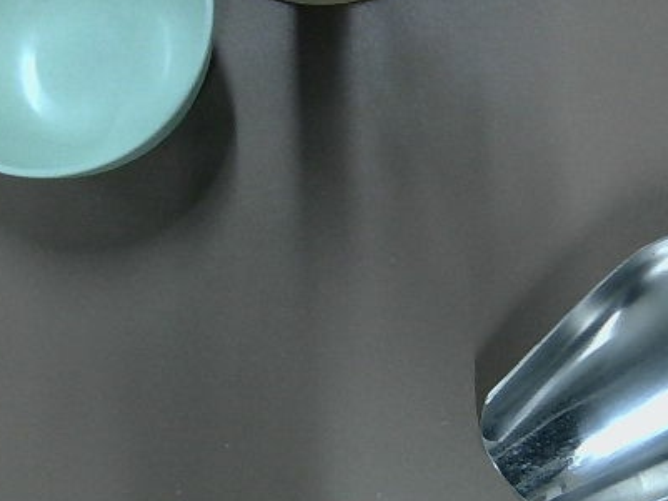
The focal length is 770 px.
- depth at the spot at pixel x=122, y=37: 14 inches
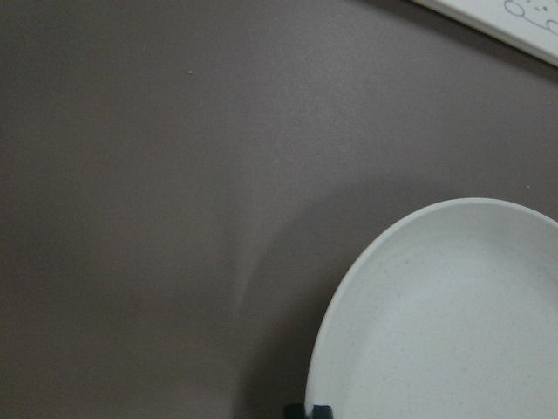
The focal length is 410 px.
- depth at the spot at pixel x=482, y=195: 10 inches
